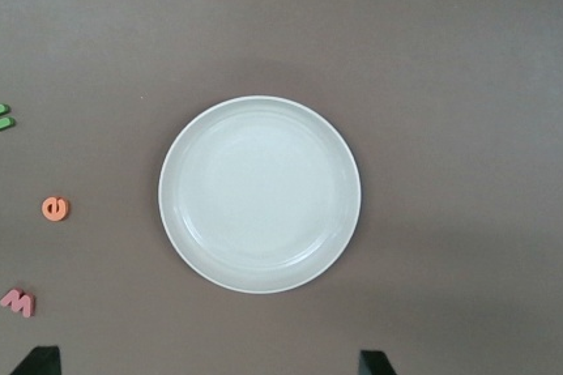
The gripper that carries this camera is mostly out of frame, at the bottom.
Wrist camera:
Operator: Quick check: fingertips to the empty beige plate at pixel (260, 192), along the approach axis, how far? Report lengths in centimeters. Round it.
Robot: 35 cm.
Operator: State whether the empty beige plate appears left or right of the gripper.
Robot: Right.
